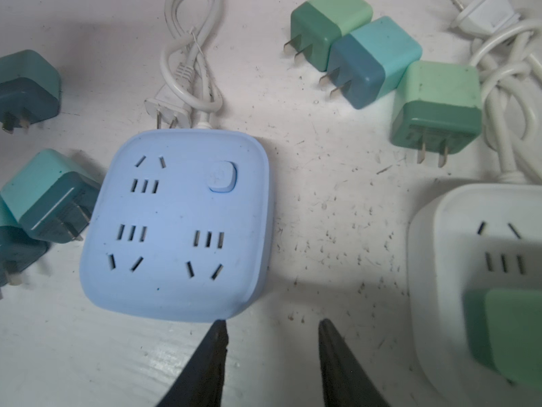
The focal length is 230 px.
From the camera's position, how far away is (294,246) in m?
0.140

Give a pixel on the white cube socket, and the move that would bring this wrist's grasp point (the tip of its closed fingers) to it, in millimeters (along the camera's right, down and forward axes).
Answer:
(504, 246), offset (106, -31, 7)

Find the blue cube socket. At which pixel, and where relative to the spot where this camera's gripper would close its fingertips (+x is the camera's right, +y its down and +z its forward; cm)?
[177, 225], offset (-4.8, -3.9, 2.5)

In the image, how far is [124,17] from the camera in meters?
0.220

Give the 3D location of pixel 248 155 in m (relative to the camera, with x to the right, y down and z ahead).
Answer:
(-0.012, -0.025, 0.127)

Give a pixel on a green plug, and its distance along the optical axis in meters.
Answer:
[539,335], 0.073 meters

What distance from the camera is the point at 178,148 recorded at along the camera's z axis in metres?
0.134

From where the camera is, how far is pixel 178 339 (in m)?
0.132

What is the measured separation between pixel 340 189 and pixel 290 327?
0.272 ft

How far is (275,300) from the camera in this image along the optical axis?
0.133m

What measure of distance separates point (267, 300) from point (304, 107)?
127mm

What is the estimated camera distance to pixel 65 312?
144mm

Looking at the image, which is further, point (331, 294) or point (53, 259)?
point (53, 259)

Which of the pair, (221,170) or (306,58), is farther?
(306,58)

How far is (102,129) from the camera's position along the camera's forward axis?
182 mm

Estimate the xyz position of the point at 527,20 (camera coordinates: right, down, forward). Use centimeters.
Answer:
(15.9, -10.6, 13.8)

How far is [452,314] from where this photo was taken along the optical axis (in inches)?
3.87

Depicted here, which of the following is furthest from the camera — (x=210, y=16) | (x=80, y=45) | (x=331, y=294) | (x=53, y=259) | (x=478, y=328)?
(x=80, y=45)

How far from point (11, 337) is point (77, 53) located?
0.724 ft

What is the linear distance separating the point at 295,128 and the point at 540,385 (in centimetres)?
15.5
